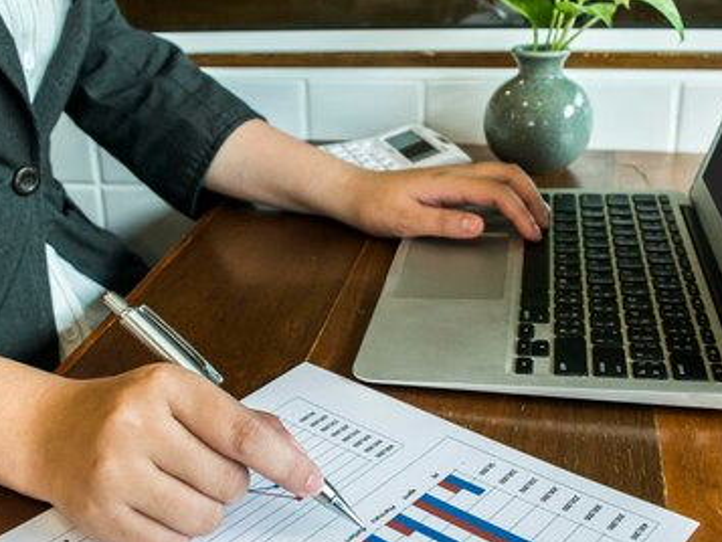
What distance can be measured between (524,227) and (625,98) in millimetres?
411

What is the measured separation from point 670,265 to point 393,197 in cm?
23

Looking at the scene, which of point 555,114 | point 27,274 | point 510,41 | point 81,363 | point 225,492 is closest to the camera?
point 225,492

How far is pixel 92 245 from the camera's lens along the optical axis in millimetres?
967

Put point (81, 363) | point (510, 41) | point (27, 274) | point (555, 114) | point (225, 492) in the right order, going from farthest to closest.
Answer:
1. point (510, 41)
2. point (555, 114)
3. point (27, 274)
4. point (81, 363)
5. point (225, 492)

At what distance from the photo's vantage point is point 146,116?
958mm

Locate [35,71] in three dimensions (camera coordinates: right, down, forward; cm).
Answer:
(-28, -17, 85)

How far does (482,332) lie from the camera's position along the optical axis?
0.67 metres

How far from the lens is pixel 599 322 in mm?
666

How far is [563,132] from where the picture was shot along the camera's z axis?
983 millimetres

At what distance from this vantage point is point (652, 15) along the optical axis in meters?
1.21

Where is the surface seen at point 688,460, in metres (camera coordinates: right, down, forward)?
(0.18, 0.10, 0.56)

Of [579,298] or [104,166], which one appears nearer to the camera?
[579,298]

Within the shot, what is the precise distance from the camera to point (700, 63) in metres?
1.14

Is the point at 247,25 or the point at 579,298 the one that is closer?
the point at 579,298

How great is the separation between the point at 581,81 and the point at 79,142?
2.08ft

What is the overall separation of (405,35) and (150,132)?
41 cm

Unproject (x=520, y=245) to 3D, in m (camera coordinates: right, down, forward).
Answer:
(0.13, -0.02, 0.82)

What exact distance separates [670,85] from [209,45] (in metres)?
0.56

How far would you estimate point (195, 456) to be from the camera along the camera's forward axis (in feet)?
1.58

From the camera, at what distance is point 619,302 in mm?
694

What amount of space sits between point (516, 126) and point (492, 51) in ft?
0.85

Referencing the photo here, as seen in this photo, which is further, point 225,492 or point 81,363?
point 81,363
